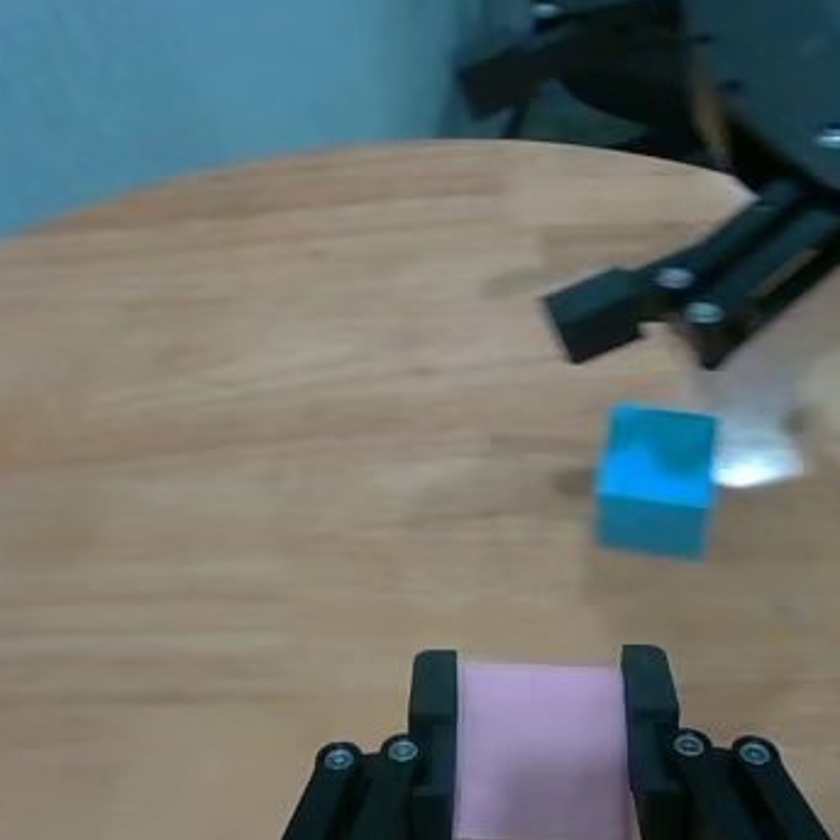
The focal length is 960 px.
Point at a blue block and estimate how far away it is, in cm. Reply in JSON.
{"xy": [655, 465], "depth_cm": 25.9}
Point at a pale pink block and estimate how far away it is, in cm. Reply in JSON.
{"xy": [543, 728], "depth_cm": 16.6}
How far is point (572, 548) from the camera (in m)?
0.28
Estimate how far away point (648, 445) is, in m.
0.26
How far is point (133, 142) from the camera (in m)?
0.61
